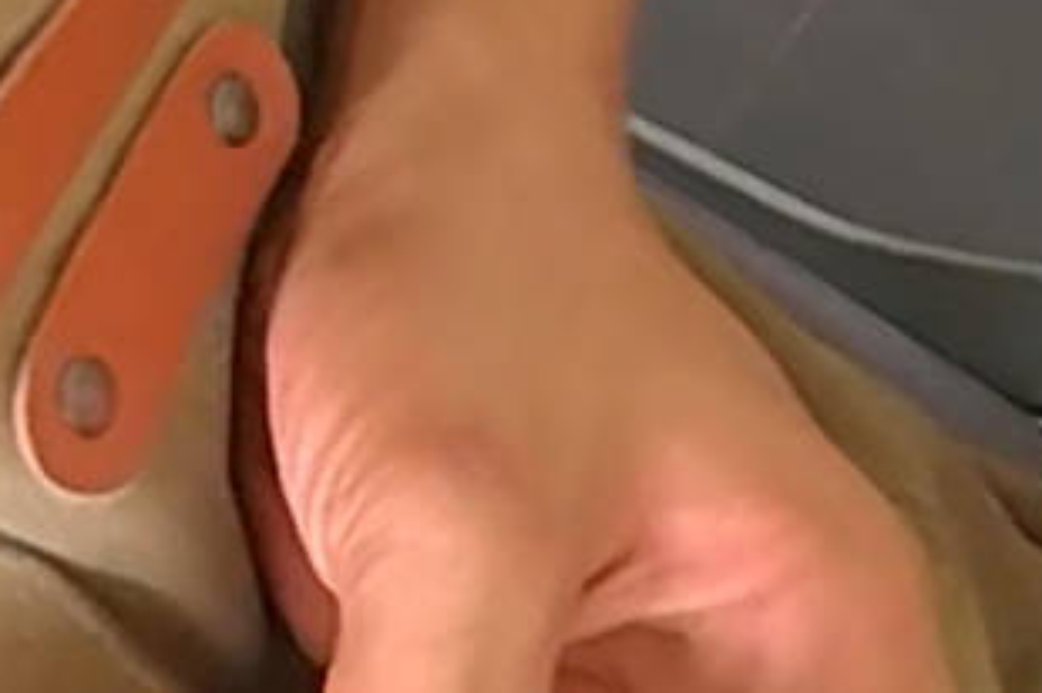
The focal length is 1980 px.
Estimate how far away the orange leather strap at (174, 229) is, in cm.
23.4
